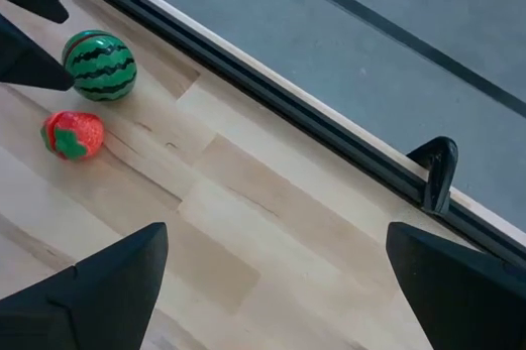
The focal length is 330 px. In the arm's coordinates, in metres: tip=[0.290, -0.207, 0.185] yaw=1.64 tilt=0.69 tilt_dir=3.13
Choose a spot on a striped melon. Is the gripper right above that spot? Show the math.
Striped melon: at (99, 64)
Where the gripper would land: (252, 270)
Offset right in the picture: about -0.139 m
Offset up in the picture: about 0.168 m
Picture right, in the arm's axes = (cos(yaw), sin(yaw)) = (cos(1.64), sin(1.64)) = (-0.069, 0.998)
Picture up, in the arm's axes = (-sin(yaw), cos(yaw)) = (-0.998, -0.069)
Move = offset right * picture right + offset up * picture up = -0.139 * (-0.069, 0.998) + 0.168 * (-0.998, -0.069) = (-0.158, -0.150) m
New position = tip + move = (0.290, -0.207) + (-0.158, -0.150) = (0.132, -0.357) m
Length of the move = sqrt((-0.158)^2 + (-0.150)^2) = 0.218 m
Lined up (within 0.02 m)? 0.218 >= 0.02, so no
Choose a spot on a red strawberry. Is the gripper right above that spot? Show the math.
Red strawberry: at (72, 131)
Where the gripper would land: (252, 270)
Offset right in the picture: about -0.156 m
Offset up in the picture: about 0.108 m
Picture right, in the arm's axes = (cos(yaw), sin(yaw)) = (cos(1.64), sin(1.64)) = (-0.069, 0.998)
Picture up, in the arm's axes = (-sin(yaw), cos(yaw)) = (-0.998, -0.069)
Move = offset right * picture right + offset up * picture up = -0.156 * (-0.069, 0.998) + 0.108 * (-0.998, -0.069) = (-0.097, -0.163) m
New position = tip + move = (0.290, -0.207) + (-0.097, -0.163) = (0.193, -0.370) m
Length of the move = sqrt((-0.097)^2 + (-0.163)^2) = 0.190 m
Lined up (within 0.02 m)? 0.190 >= 0.02, so no
